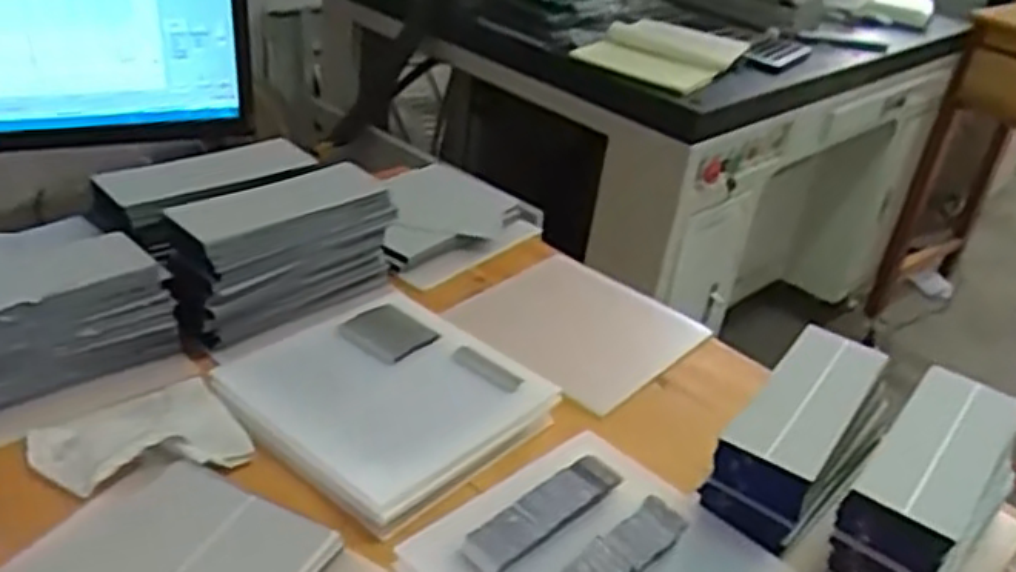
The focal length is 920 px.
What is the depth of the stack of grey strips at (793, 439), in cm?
56.4
